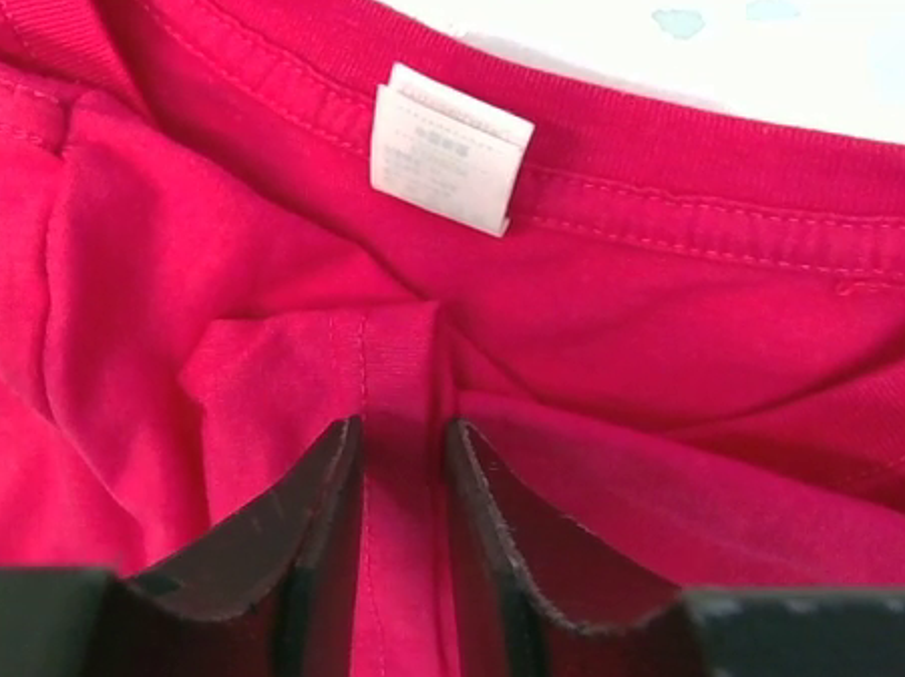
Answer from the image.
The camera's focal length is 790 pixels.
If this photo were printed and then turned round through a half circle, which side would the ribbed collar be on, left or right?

Left.

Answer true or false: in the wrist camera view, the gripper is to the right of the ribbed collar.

False.

